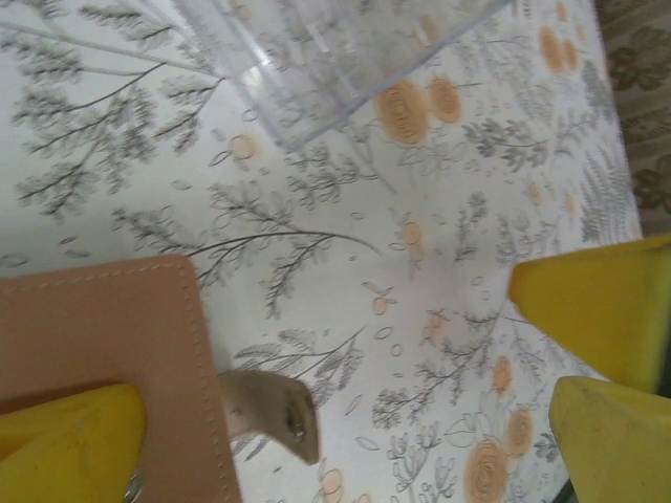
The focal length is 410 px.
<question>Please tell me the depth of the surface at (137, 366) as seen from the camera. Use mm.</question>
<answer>That's 97 mm.</answer>
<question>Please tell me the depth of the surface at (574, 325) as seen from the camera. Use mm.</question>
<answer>That's 100 mm.</answer>
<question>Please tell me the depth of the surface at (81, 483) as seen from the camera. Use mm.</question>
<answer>That's 74 mm.</answer>
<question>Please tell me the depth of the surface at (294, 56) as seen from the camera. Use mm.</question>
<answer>That's 171 mm.</answer>
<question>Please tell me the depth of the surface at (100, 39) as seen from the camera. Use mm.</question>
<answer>That's 125 mm.</answer>
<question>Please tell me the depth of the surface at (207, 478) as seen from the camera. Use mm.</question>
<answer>That's 99 mm.</answer>
